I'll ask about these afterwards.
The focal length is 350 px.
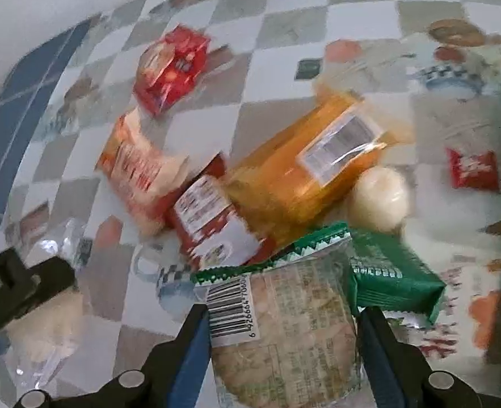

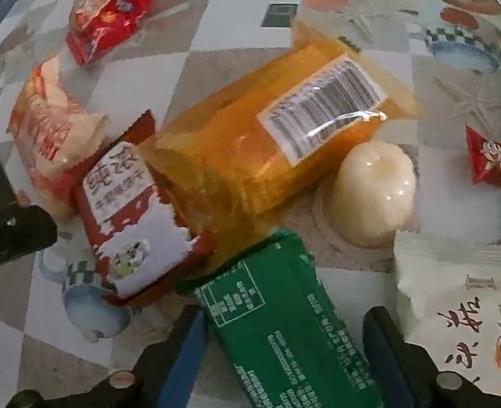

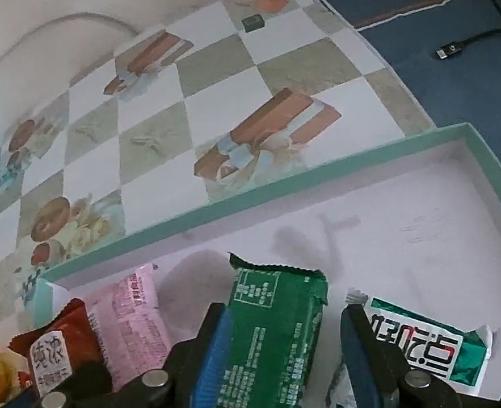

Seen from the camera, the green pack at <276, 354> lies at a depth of 0.143 m.
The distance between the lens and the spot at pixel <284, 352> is 0.143 m.
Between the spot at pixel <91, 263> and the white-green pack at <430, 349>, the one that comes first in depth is the white-green pack at <430, 349>.
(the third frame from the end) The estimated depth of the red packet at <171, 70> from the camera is 0.299 m.
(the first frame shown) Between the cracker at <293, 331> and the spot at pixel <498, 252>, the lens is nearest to the cracker at <293, 331>.
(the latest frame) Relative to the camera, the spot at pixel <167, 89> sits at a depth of 0.298 m.
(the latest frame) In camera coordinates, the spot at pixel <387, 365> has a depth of 0.076 m.
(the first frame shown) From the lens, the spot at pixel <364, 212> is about 0.178 m away.
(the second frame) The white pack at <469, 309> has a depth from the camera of 0.104 m.
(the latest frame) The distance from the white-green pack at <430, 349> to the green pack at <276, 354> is 0.066 m.
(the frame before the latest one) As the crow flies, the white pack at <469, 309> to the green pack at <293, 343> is 0.065 m.
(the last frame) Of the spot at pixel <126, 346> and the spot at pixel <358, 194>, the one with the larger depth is the spot at pixel <358, 194>.
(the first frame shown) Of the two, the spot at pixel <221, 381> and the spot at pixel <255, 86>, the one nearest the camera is the spot at pixel <221, 381>.
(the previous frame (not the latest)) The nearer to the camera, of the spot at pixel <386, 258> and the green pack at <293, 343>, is the green pack at <293, 343>.
